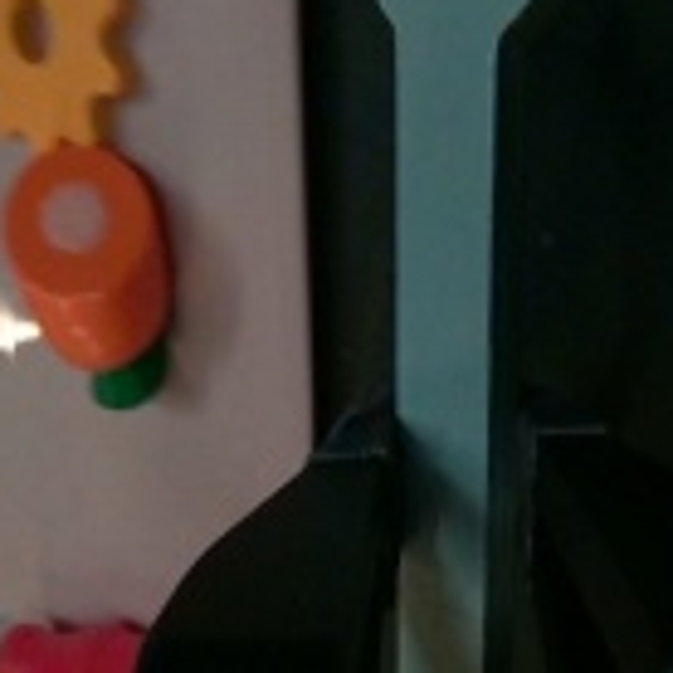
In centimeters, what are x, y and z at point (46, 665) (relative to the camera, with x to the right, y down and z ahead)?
(-8.9, 7.6, 24.6)

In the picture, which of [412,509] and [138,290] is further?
[138,290]

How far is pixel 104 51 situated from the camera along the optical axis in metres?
0.19

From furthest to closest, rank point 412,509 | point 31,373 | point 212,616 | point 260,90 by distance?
point 31,373, point 260,90, point 412,509, point 212,616

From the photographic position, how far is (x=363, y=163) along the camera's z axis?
17.5 centimetres

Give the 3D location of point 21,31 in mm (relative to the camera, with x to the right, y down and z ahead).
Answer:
(-80, -58, 202)

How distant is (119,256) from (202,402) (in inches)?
1.52

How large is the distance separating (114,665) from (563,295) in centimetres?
15.9

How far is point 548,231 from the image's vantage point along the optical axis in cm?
16.3

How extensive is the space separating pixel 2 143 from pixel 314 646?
7.08 inches

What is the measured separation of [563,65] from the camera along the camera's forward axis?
0.15 metres

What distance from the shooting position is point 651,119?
0.484 ft

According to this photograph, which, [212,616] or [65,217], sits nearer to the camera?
[212,616]

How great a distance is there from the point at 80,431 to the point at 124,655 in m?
0.05

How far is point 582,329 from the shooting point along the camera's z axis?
6.46 inches

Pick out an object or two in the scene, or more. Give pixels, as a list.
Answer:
- pale blue wrench [455,173]

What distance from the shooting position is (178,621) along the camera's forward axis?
0.08 m

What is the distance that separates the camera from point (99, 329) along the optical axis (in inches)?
7.50
